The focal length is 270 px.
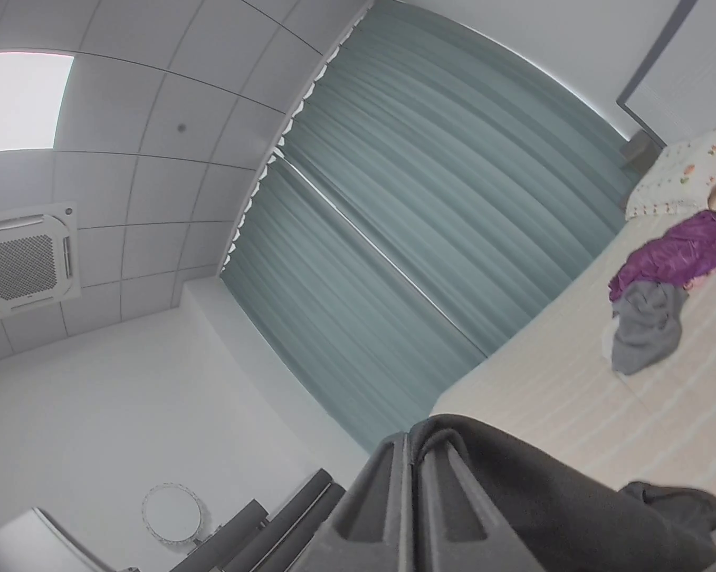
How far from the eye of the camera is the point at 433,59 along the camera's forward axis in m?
1.579

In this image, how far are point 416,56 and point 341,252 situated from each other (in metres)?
1.621

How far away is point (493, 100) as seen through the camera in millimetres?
1441

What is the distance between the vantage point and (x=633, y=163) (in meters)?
1.014

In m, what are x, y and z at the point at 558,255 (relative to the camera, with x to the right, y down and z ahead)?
(1.231, -0.203, 1.407)

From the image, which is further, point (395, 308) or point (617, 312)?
point (395, 308)

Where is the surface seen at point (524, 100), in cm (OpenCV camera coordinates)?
(101.0, -120.9, 133.9)

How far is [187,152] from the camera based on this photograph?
188.2cm

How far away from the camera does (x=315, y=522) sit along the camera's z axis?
5.896 feet

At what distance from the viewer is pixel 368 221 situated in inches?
81.17

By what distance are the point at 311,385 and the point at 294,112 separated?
102.63 inches

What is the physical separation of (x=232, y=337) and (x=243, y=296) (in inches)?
20.07

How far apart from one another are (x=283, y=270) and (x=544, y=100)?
250.6 cm

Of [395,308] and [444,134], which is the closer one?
[444,134]

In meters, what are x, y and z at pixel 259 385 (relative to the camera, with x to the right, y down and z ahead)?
(-0.973, 0.943, 2.526)

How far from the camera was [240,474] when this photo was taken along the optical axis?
2.068m

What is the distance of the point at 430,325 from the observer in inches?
76.39

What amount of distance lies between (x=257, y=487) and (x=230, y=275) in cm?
223.5

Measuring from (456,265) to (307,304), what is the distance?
139.9 centimetres

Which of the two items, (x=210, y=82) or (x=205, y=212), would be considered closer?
(x=210, y=82)

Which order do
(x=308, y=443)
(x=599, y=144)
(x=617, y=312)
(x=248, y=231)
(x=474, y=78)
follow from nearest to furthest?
(x=617, y=312), (x=599, y=144), (x=474, y=78), (x=308, y=443), (x=248, y=231)

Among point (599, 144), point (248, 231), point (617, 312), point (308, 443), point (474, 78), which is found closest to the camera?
point (617, 312)

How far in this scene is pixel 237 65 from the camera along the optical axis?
1611mm
